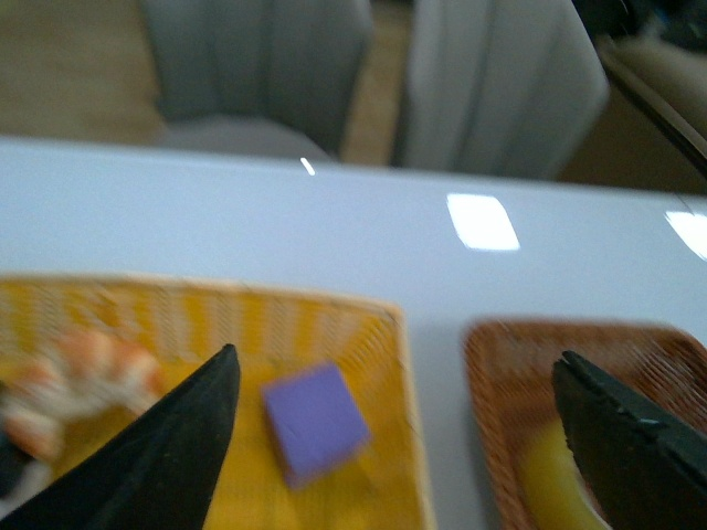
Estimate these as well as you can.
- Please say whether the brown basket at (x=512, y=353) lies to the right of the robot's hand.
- yes
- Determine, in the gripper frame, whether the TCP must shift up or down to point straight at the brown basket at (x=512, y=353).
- Move the gripper down.
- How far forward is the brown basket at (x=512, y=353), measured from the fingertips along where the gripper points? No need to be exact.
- Around 0.21 meters forward.
